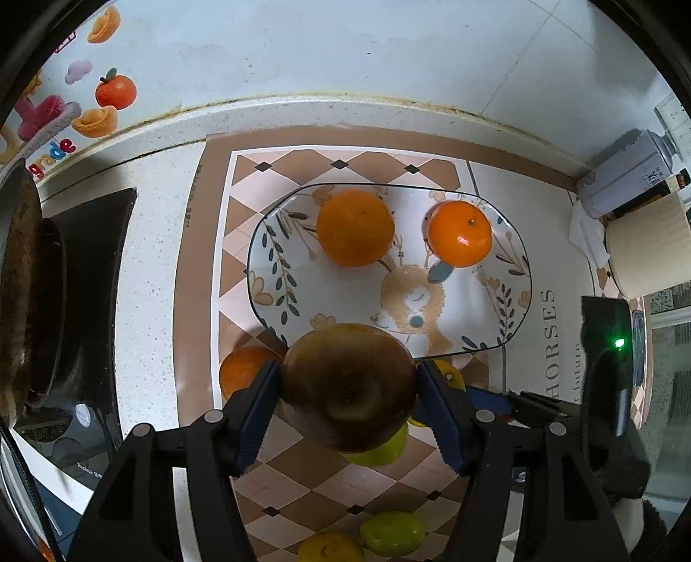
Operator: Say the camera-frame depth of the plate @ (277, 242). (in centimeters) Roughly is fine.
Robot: 22 centimeters
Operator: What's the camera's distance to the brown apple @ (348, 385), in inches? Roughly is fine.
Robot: 4 inches
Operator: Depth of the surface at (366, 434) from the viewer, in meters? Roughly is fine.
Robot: 0.10 meters
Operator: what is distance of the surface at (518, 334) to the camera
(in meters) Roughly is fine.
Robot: 0.25 meters
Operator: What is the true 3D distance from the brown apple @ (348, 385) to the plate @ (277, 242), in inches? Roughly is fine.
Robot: 6 inches
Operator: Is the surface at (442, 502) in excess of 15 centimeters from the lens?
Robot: yes
